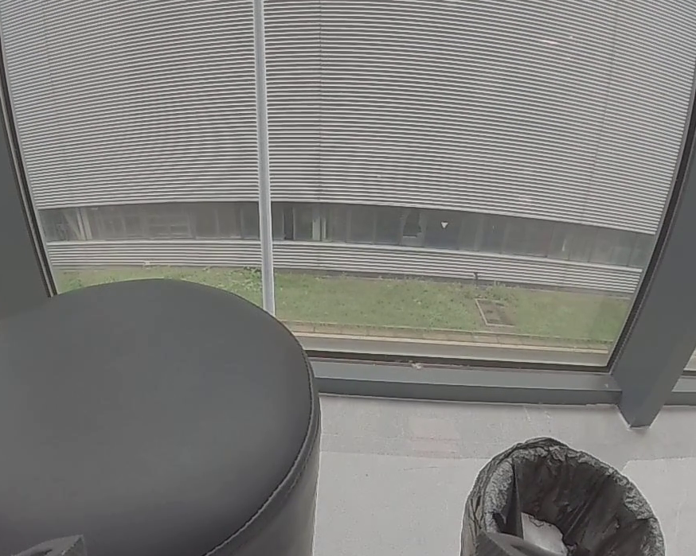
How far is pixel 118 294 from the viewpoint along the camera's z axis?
330mm

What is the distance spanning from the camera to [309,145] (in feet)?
2.488

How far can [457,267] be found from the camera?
865 millimetres

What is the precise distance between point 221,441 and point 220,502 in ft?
0.116

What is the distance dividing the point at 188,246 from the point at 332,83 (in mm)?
434

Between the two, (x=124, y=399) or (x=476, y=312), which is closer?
(x=124, y=399)

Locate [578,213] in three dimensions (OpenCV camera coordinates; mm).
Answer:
(476, -140, 818)

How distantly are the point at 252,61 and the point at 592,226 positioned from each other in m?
0.737

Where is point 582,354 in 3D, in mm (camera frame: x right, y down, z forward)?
(584, 172, 960)

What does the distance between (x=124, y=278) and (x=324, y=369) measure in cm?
50.8

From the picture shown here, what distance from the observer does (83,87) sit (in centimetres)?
68.0

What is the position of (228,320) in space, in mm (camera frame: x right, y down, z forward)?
(-90, 32, 305)

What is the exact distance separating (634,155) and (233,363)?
34.96 inches

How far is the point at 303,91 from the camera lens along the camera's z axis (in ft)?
2.348

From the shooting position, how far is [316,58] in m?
0.693

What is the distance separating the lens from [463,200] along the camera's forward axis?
807mm

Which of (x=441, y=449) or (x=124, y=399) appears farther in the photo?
(x=441, y=449)

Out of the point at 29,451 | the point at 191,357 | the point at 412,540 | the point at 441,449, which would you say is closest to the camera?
the point at 29,451

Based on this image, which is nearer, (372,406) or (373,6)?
(373,6)

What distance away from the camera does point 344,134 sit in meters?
0.751

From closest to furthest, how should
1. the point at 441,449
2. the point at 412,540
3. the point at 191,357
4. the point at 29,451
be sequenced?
the point at 29,451 → the point at 191,357 → the point at 412,540 → the point at 441,449

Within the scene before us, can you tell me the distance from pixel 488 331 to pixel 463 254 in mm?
203

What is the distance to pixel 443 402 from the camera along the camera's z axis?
0.901 m
